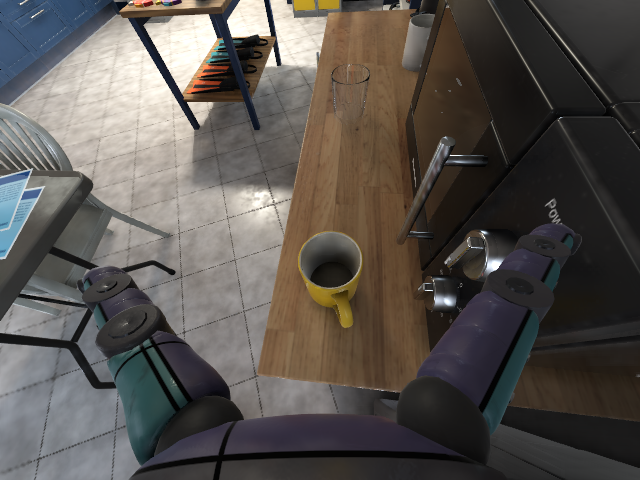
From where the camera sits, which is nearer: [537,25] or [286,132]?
[537,25]

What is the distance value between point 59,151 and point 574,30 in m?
1.37

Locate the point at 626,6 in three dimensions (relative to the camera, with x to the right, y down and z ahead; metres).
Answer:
(0.240, -0.183, 0.186)

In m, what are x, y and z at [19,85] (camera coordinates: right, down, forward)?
(-3.160, -1.625, 2.503)

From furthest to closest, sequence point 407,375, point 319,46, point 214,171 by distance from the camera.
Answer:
point 319,46 > point 214,171 > point 407,375

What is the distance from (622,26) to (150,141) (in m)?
2.57

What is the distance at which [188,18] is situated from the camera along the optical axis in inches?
127.68

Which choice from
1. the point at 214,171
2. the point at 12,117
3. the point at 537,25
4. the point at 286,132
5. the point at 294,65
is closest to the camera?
the point at 537,25

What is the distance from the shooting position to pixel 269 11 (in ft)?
6.90

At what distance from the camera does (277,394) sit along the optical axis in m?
1.08

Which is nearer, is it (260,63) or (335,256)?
(335,256)

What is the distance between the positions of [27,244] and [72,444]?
1.00 metres

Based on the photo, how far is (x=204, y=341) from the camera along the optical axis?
1213mm

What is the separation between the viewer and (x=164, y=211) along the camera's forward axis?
1640 millimetres

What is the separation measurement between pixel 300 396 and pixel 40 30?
14.709 feet

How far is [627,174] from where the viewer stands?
0.11 meters

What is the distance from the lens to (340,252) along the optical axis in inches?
13.71

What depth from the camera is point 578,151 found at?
4.82 inches

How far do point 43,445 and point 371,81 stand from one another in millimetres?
1939

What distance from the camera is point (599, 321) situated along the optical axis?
0.11 m

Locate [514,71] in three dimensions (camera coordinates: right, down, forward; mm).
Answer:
(142, -123, 173)

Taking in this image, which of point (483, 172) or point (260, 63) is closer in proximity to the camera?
point (483, 172)
